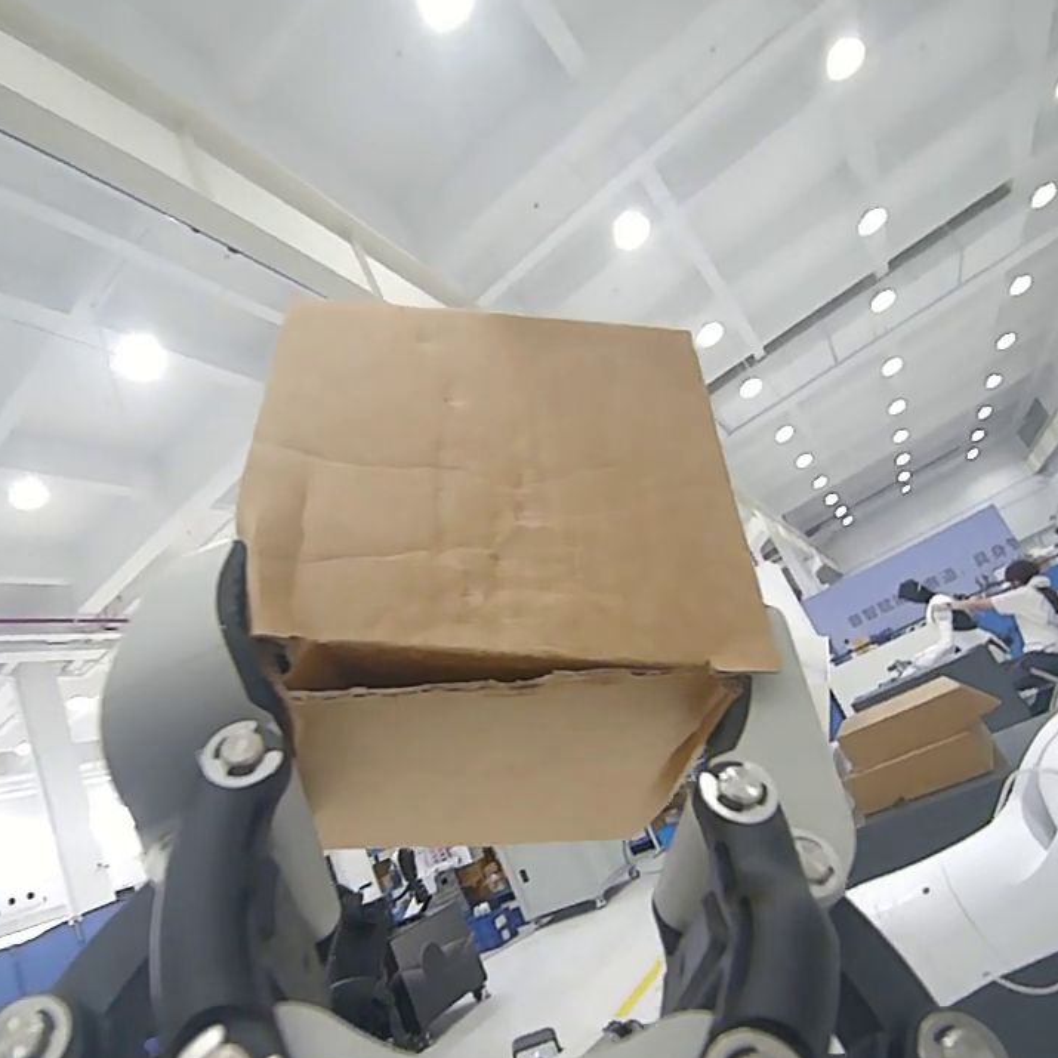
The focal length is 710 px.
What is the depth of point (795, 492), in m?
8.96
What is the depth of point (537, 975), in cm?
480.5
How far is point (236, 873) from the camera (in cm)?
7.6
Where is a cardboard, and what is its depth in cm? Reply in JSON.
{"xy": [509, 611], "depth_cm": 10.4}
